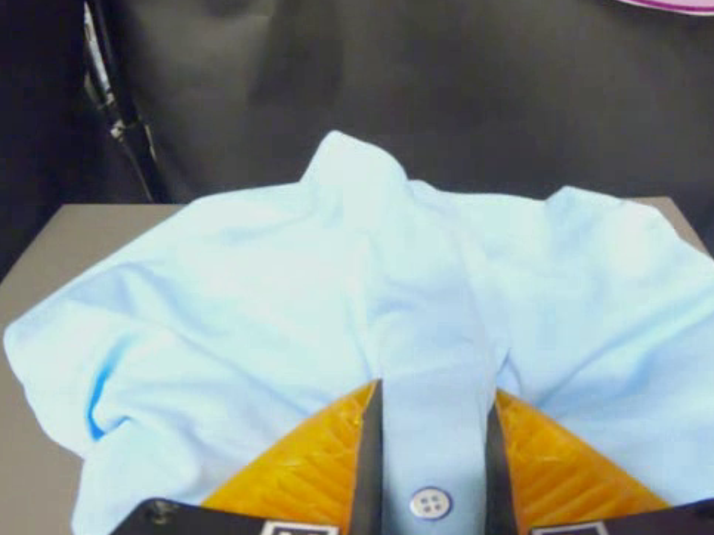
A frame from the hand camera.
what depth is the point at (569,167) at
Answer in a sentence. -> In this image, the depth of the point at (569,167) is roughly 0.472 meters.
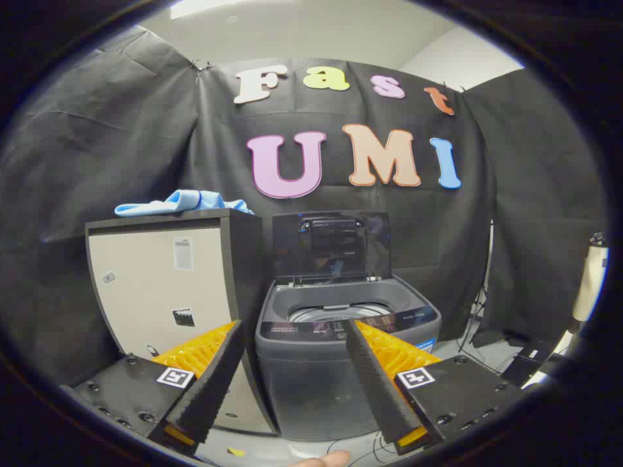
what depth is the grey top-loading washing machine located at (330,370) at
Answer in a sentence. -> In this image, the depth of the grey top-loading washing machine located at (330,370) is roughly 0.290 meters.
